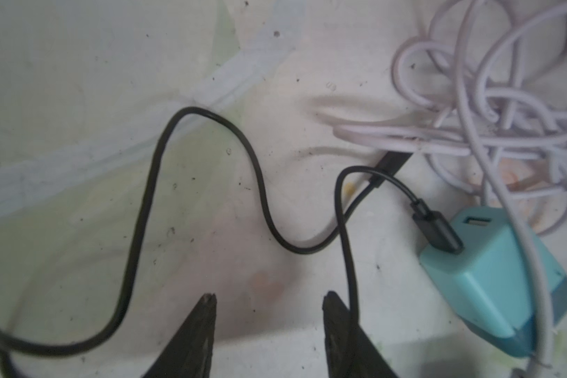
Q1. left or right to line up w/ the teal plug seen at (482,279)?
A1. Right

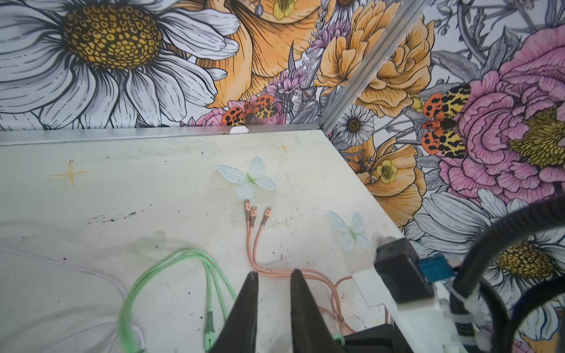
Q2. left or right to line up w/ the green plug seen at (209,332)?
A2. Left

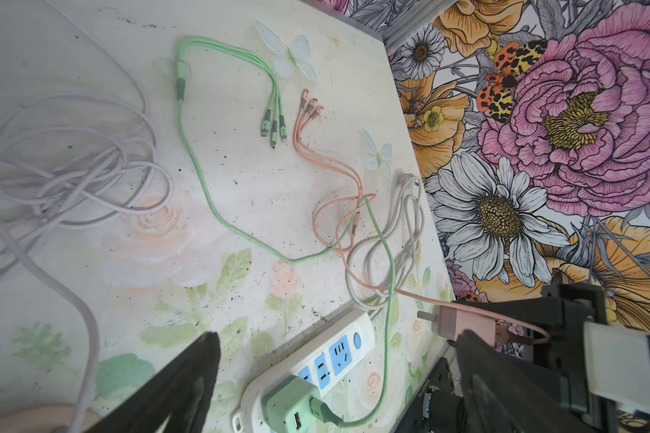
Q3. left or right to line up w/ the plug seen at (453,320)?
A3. Right

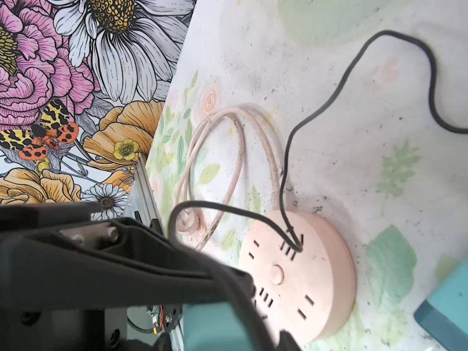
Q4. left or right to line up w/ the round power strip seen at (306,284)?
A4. Right

